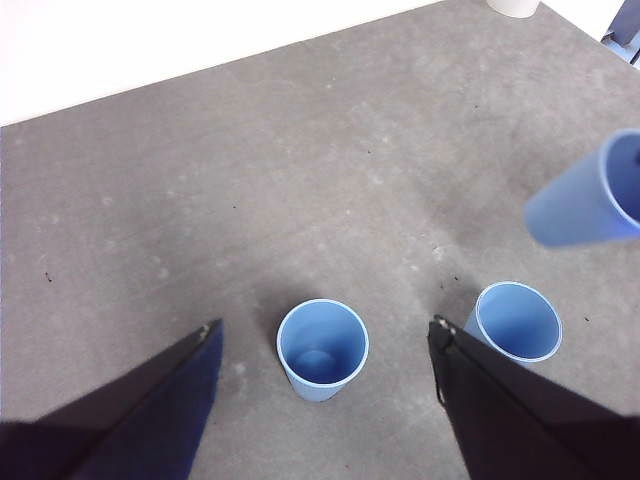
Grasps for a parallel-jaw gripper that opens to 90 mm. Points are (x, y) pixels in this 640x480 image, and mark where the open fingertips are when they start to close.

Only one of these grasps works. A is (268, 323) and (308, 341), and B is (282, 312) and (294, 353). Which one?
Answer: A

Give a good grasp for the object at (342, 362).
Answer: [[275, 341], [366, 362]]

